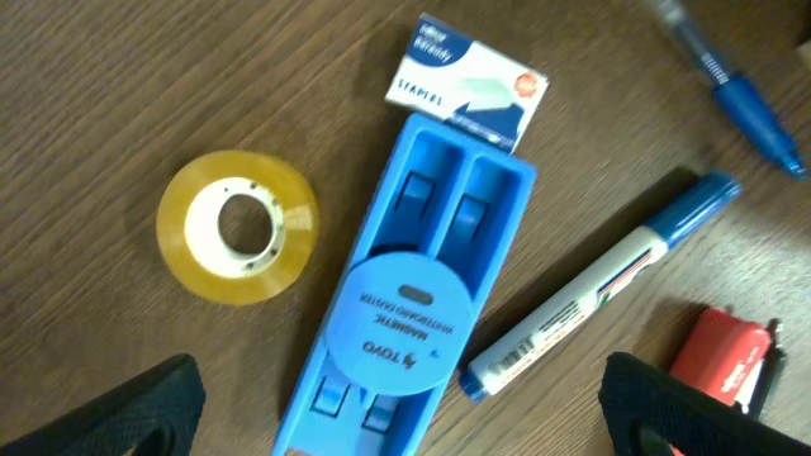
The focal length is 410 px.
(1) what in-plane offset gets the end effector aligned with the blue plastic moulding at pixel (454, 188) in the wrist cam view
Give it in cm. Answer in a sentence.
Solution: It needs 1.8 centimetres to the right and 2.0 centimetres up.
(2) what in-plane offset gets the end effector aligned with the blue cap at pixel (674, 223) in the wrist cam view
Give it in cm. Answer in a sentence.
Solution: It needs 11.0 centimetres to the right and 0.1 centimetres up.
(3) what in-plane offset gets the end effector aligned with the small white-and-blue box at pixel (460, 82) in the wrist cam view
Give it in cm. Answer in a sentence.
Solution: It needs 2.0 centimetres to the right and 5.4 centimetres up.
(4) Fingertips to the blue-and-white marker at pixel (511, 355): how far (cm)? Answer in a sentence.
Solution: It's 8.5 centimetres.
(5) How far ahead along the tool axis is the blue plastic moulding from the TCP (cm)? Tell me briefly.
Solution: 7.0 centimetres more.
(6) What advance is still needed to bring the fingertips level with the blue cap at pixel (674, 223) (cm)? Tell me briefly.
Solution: Roughly 7.9 centimetres ahead of the tips.
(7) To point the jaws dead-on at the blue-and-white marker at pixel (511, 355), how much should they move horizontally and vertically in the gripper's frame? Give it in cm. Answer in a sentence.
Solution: The sideways and vertical offset from the gripper's axis to the blue-and-white marker at pixel (511, 355) is 4.4 centimetres to the right and 4.7 centimetres down.
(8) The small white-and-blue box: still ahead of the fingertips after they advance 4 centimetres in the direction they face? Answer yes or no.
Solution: Yes
